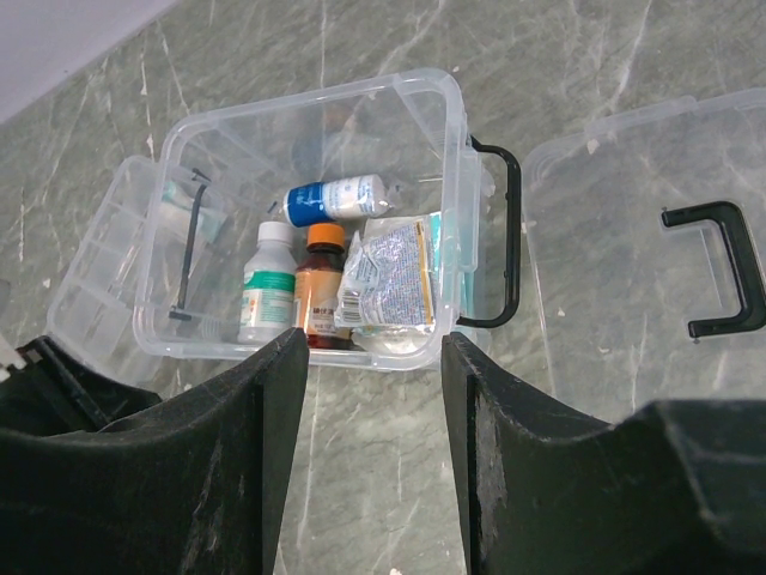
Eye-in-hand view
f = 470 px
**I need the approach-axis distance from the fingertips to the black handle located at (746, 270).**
around 3.7 inches

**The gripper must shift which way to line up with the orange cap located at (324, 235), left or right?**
left

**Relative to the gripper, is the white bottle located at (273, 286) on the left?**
yes

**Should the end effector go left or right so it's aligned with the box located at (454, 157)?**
right

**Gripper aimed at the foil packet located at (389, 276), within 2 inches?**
no

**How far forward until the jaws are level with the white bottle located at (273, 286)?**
around 5.8 inches

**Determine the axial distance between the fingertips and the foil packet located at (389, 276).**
around 5.0 inches

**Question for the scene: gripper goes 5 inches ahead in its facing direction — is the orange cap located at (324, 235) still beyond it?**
yes

